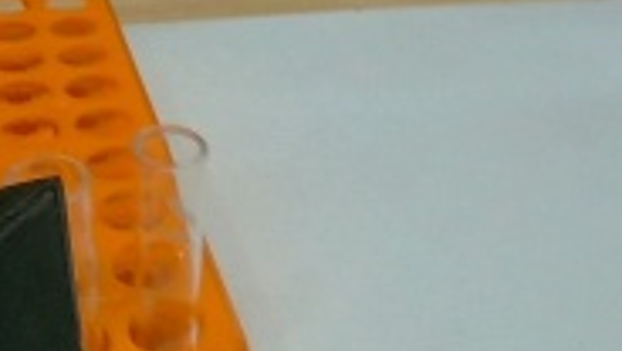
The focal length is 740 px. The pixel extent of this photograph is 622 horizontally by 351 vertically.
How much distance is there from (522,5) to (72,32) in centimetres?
31.5

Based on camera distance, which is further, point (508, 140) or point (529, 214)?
point (508, 140)

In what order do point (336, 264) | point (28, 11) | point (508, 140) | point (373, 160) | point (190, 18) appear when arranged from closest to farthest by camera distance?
point (336, 264)
point (28, 11)
point (373, 160)
point (508, 140)
point (190, 18)

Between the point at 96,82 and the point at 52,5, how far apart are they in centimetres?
6.2

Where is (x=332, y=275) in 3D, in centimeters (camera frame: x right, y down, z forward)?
(0.9, 3.7, 27.2)

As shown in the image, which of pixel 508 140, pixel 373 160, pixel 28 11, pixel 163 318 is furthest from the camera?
pixel 508 140

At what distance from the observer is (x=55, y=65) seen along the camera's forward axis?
10.70 inches

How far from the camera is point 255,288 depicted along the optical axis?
0.261 metres

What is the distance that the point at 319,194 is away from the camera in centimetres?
30.8

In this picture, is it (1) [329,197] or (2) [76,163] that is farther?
(1) [329,197]

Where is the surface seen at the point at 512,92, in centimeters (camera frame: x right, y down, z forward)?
(11.1, -4.6, 39.9)

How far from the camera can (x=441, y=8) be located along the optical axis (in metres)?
0.471

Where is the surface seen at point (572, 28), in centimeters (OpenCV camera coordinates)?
(17.5, -9.8, 47.8)

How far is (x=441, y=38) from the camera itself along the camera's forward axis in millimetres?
439

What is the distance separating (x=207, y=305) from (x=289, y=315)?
0.066 meters

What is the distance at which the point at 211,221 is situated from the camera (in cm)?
28.8

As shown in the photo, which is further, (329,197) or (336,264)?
(329,197)

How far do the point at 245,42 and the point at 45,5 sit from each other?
11.7 centimetres

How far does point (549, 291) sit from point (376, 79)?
0.519 ft

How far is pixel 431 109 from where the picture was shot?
0.373 metres

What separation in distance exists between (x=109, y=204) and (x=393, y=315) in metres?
0.105

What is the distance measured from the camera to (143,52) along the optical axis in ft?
1.242

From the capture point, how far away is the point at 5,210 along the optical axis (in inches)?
3.15
